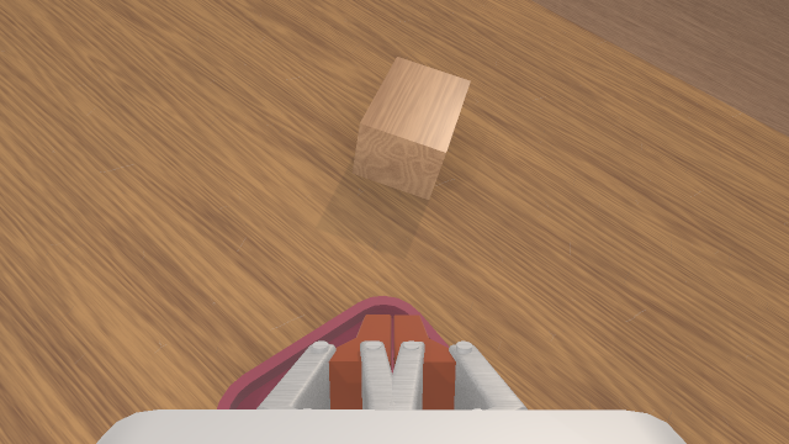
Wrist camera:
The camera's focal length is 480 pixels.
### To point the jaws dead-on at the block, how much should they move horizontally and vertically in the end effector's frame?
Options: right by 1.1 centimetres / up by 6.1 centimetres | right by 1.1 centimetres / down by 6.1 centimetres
right by 1.1 centimetres / up by 6.1 centimetres

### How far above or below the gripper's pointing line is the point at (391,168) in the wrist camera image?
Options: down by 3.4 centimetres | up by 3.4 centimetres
up by 3.4 centimetres

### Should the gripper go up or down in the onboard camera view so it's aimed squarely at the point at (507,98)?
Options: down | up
up

